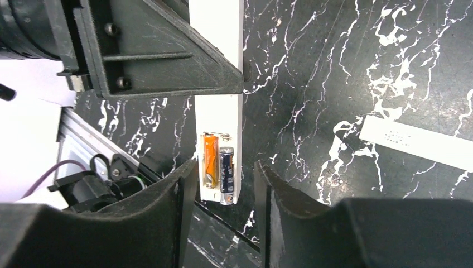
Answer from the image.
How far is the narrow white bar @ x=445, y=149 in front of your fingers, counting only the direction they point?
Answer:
about 6.2 cm
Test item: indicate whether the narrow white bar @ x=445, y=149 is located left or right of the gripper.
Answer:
right
